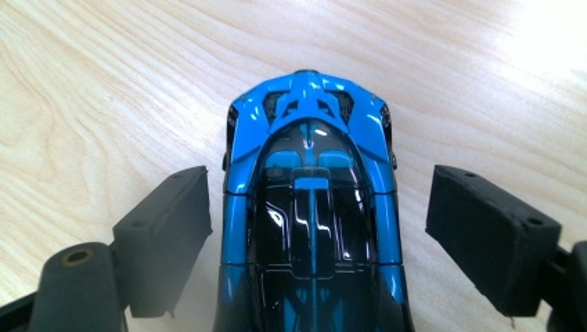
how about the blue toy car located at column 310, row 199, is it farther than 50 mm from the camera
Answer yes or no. yes
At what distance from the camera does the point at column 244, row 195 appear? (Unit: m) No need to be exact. It's roughly 0.09 m from the lens.
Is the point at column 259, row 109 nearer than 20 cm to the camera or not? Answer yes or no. yes
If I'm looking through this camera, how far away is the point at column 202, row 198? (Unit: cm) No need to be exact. Roughly 9 cm.
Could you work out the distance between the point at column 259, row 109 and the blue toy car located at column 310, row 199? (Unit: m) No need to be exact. Just about 0.03 m.
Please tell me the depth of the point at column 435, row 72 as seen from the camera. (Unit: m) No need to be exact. 0.16 m, roughly.
